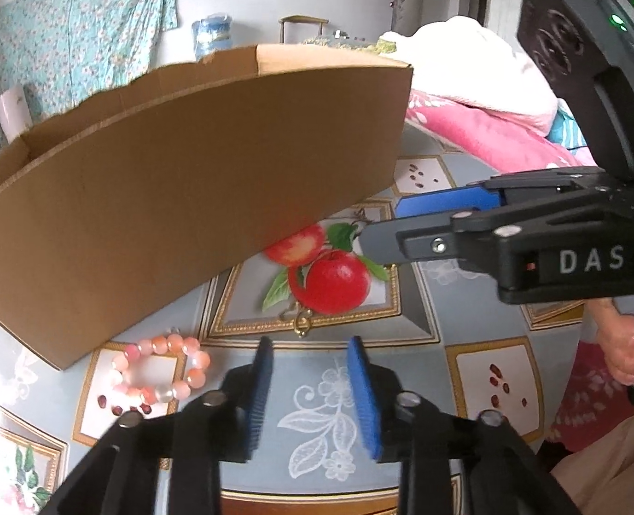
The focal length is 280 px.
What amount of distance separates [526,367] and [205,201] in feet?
0.672

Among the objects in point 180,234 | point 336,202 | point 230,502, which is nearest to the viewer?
point 230,502

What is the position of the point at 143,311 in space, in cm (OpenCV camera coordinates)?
(-10.0, 3.0, 14.0)

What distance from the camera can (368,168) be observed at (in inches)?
8.03

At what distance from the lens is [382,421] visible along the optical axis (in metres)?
0.068

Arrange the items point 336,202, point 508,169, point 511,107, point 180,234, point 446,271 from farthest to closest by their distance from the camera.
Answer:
point 511,107, point 508,169, point 336,202, point 446,271, point 180,234

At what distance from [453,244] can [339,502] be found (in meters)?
0.115

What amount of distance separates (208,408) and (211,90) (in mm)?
114

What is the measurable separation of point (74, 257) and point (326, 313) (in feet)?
0.436

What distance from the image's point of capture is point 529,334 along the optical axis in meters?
0.144

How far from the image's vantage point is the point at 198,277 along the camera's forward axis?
158mm

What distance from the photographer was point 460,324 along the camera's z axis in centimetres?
15.0

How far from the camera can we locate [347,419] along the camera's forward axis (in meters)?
0.114

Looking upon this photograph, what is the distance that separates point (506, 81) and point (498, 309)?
51.8 cm

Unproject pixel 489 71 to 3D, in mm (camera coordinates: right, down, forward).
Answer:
(341, -376, 392)

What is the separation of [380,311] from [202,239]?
0.106 meters

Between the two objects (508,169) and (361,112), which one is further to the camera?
(508,169)

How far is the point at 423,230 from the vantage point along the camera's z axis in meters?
0.103

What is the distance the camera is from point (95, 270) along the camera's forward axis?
0.104m

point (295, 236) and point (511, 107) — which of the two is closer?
point (295, 236)

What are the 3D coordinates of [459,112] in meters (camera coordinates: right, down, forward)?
(0.216, -0.222, 0.349)

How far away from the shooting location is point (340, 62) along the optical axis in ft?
0.680

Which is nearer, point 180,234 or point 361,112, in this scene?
point 180,234
